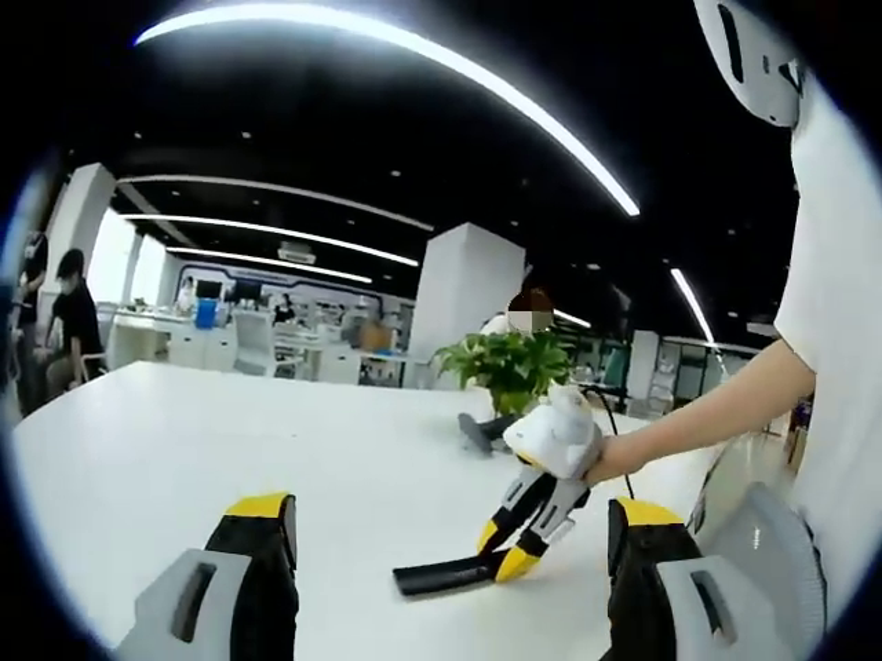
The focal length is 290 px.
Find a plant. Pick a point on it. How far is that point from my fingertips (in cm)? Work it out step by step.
Where the fingertips would meet: at (450, 467), depth ~ 12.4 cm
Plant: at (516, 365), depth ~ 68.3 cm
Ahead = object depth - fingertip depth = 68.3 - 12.4 = 55.9 cm
Right of the fingertips ~ 14.5 cm
Down from the fingertips ~ -2.7 cm
Total distance = sqrt(ahead**2 + right**2 + down**2) = sqrt(55.9**2 + 14.5**2 + (-2.7)**2) = 57.8 cm
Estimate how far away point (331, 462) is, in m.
0.454
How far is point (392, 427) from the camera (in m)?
0.714
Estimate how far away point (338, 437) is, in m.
0.576
